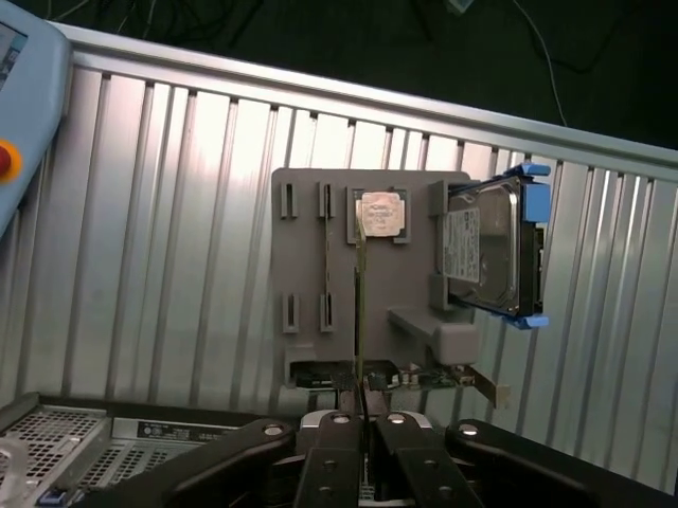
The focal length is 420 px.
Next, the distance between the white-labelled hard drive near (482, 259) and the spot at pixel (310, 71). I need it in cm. Straight line: 105.8 cm.
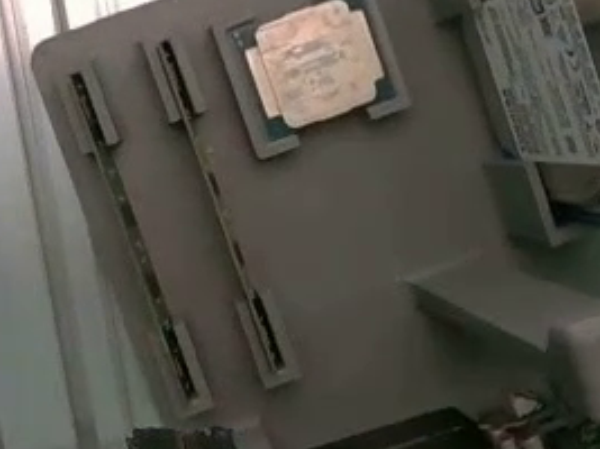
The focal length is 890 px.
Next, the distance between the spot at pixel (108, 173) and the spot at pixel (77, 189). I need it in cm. Straight line: 2.5 cm.
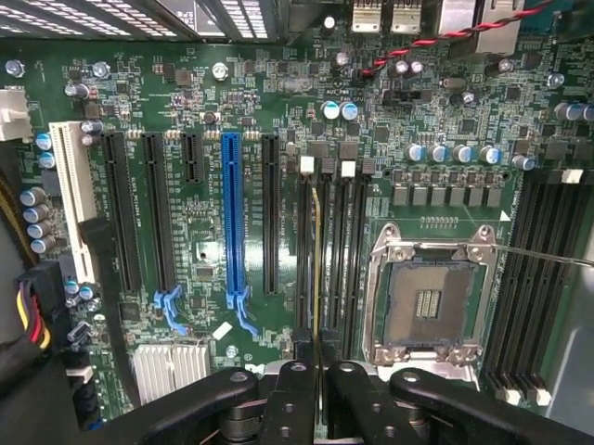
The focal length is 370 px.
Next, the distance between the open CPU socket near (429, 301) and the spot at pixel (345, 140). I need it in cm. Straight line: 11.1 cm.
